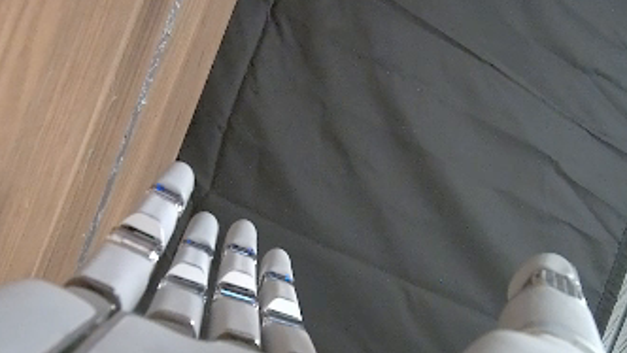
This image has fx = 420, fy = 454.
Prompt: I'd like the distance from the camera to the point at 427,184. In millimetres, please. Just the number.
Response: 757

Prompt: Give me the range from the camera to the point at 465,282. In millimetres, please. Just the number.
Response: 760

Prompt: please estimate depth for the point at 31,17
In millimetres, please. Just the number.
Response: 194

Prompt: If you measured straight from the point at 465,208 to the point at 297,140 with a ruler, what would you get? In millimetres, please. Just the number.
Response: 323

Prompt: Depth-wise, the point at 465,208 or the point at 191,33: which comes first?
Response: point at 191,33

